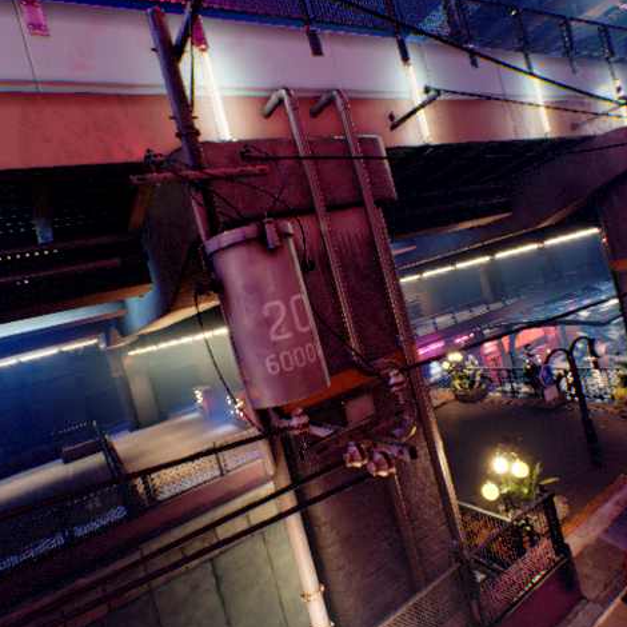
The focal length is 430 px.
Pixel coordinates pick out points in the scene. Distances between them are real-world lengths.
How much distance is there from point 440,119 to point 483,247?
35.8ft

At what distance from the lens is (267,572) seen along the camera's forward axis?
15.7 m

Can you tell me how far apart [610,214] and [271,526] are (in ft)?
53.7

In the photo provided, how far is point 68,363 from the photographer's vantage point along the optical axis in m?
41.6

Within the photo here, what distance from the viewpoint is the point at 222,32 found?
308 inches

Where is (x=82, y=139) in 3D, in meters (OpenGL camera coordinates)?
(-3.54, 2.67, -6.51)

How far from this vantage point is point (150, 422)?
34163mm

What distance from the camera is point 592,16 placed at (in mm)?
34991

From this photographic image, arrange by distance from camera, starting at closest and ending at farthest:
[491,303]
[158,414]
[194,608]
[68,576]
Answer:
[68,576], [194,608], [158,414], [491,303]

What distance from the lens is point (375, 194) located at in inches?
322

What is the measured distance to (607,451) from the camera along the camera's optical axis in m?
12.2

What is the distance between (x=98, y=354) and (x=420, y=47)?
42628 mm

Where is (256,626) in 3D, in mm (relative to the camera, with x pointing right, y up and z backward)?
(-2030, -11222, -15294)

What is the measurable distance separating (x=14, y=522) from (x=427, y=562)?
66.7 ft

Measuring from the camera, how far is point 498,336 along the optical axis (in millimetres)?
4102

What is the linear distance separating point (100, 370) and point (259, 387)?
45144 millimetres

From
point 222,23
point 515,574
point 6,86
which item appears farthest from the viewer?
point 222,23

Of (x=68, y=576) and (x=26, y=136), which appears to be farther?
(x=68, y=576)

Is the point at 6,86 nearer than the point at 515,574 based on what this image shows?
Yes

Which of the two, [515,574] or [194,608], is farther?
[194,608]

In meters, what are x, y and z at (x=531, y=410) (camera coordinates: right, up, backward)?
(8.48, -3.76, -16.67)

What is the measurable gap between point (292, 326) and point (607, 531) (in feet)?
30.4

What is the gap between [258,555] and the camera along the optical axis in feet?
51.3
